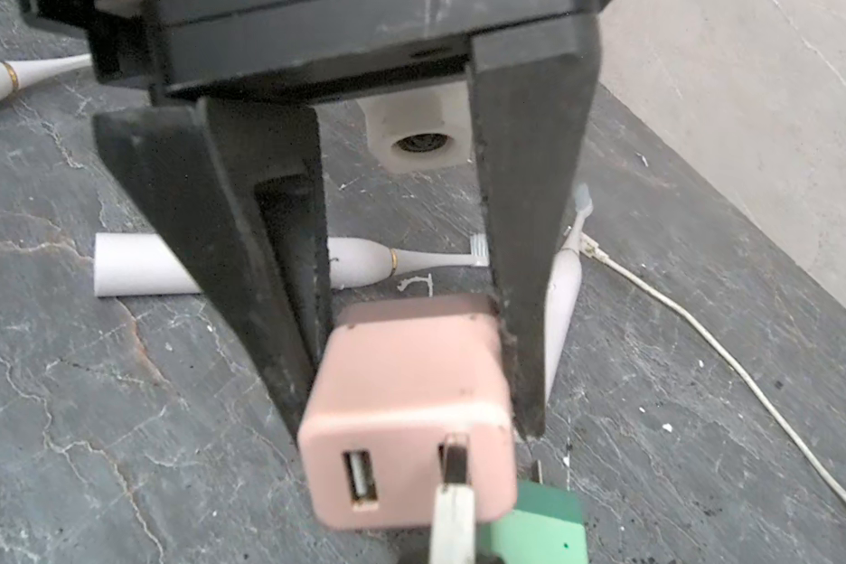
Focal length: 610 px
Input: What's the grasp width for the pale pink wall adapter?
Output: 3.8 cm.
